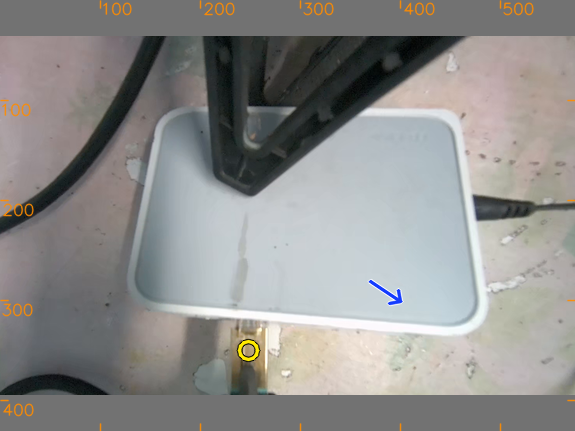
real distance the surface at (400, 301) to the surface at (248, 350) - 55mm
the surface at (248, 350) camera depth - 86mm
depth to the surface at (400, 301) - 94mm
